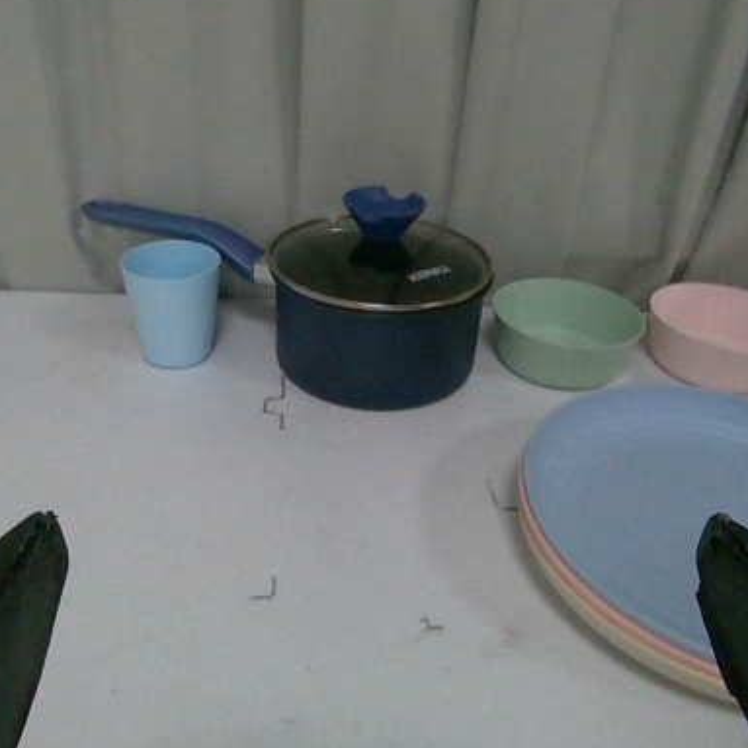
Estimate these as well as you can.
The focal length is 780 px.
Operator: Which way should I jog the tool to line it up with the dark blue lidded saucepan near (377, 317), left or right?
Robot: right
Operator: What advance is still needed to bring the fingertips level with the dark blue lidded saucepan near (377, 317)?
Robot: ~40 centimetres
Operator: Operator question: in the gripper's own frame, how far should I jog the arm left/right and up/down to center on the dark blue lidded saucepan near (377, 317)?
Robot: right 5 centimetres, down 17 centimetres
